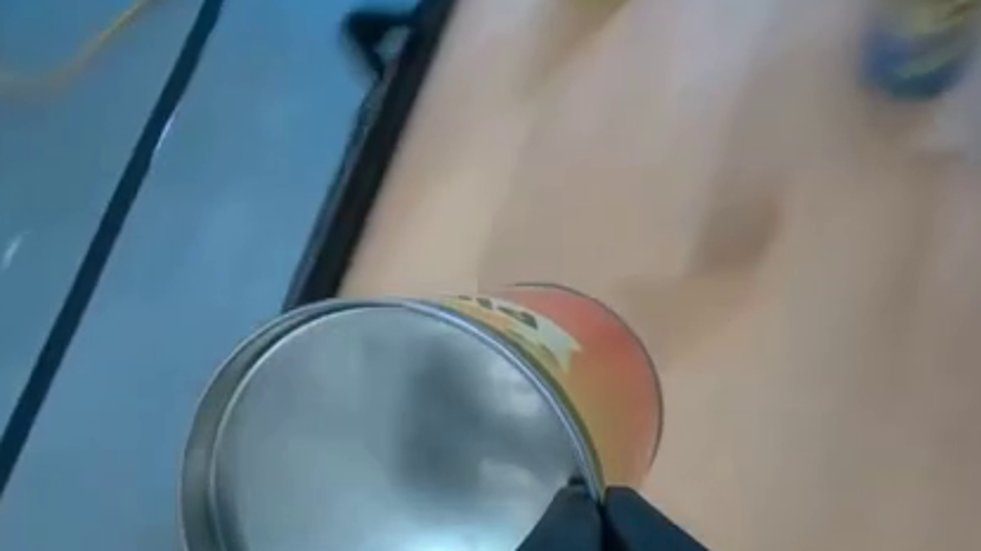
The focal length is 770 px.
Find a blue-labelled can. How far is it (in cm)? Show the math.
Pixel: (932, 27)
Edge pixels: (878, 3), (975, 33)
Size in the image = √((975 - 878)² + (33 - 3)²) = 102 px
Real size ≈ 6.0 cm
Depth = focal length · real size / size in the image = 770 · 6.0 / 102 = 45.3 cm
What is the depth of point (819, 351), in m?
0.460
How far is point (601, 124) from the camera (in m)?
0.547
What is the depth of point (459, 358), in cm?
12.8
